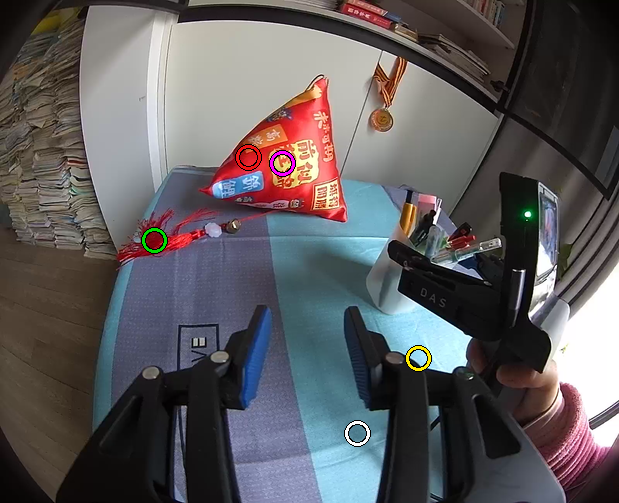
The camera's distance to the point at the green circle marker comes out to 24.0 cm.
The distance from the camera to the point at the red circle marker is 24.1 cm.
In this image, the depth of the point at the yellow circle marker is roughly 22.4 cm.
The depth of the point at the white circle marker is 15.8 cm.
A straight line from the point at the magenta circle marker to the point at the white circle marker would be 28.3 cm long.
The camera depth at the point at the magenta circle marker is 25.3 cm.
